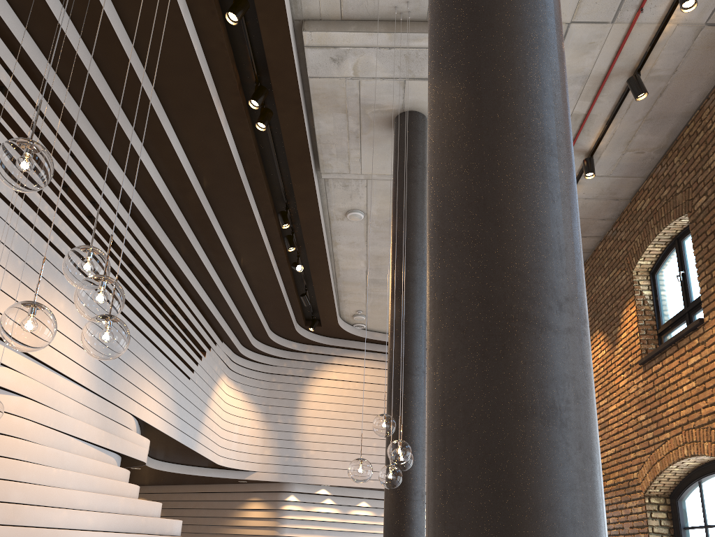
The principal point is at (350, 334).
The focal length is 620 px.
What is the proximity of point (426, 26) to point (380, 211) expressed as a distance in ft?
11.4

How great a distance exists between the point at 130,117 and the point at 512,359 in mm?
6344

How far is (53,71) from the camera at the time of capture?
222 inches

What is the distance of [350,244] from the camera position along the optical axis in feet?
33.3

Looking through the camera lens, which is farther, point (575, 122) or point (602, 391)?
point (602, 391)

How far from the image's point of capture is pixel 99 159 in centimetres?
664

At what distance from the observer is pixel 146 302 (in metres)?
8.16

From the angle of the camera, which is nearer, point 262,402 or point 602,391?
point 602,391

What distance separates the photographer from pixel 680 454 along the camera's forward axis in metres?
6.95

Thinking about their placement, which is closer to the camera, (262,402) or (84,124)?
(84,124)

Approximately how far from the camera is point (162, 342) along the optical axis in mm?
8816

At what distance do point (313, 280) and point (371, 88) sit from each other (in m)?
4.91

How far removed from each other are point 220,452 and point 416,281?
24.8ft

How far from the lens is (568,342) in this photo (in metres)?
1.30

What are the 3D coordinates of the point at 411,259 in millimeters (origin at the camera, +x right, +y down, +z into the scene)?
(620, -762, 6228)

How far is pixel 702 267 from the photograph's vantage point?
6.61m

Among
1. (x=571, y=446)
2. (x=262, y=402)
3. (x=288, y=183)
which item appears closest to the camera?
(x=571, y=446)

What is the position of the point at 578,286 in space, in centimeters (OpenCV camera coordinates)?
(51, -11, 138)

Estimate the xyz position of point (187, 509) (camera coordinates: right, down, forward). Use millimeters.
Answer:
(-3888, 4152, 14696)

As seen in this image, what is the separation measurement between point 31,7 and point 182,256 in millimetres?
4727

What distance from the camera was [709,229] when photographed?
6.49 meters

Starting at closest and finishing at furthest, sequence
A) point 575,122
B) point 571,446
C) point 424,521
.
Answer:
point 571,446 < point 424,521 < point 575,122

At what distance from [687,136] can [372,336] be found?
317 inches
